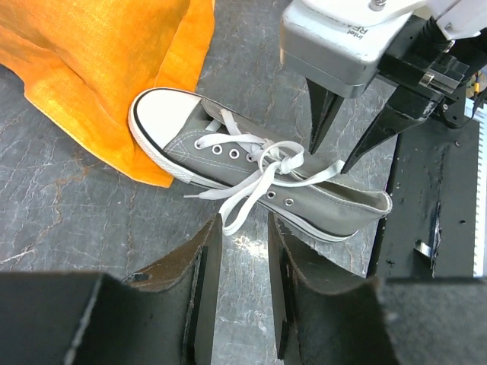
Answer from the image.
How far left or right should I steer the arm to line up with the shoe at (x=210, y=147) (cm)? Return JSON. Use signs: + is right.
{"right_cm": -3.2}

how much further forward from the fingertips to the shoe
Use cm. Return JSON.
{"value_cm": 11.5}

